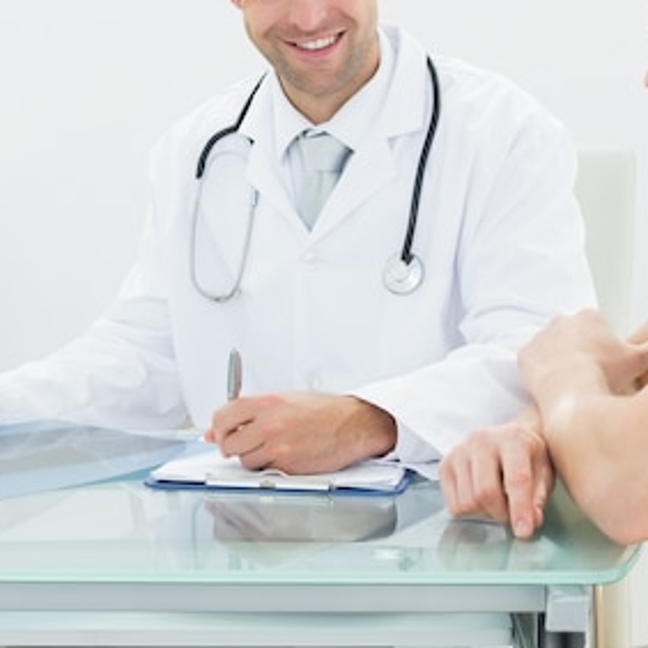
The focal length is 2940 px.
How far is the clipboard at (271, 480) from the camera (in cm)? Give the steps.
Opposite edges: (156, 468), (409, 478)
Real size ≈ 22.3 cm
Apparent size = √((409 − 156)² + (478 − 468)²) = 253 px
Depth = focal length × real size ÷ apparent size = 2940 × 22.3 ÷ 253 = 259.1 cm
